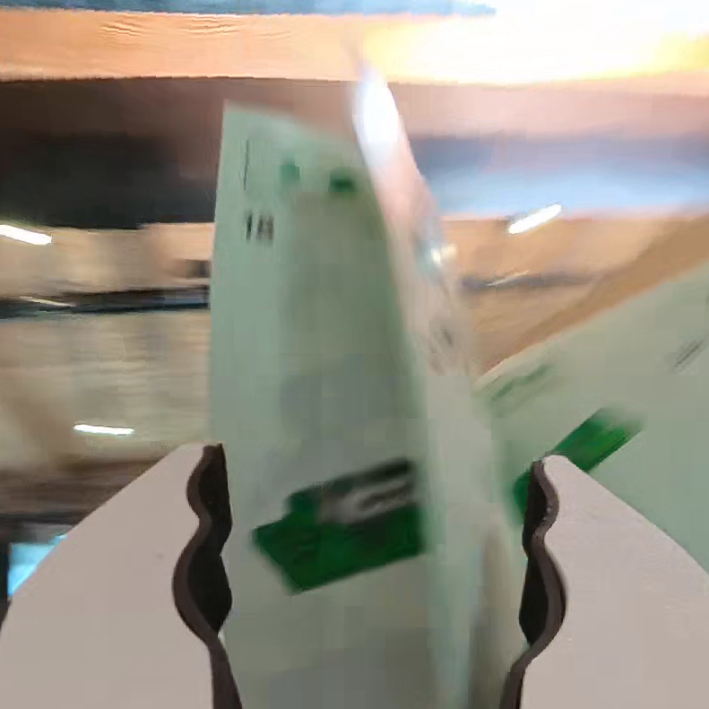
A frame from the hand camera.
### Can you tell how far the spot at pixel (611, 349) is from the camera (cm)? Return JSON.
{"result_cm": 29.6}

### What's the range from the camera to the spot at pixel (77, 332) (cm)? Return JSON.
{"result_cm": 458.9}

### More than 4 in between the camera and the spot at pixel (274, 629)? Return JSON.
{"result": true}

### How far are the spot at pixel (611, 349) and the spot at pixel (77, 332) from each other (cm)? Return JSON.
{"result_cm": 465.3}

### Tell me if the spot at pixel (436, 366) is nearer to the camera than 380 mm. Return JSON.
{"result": true}

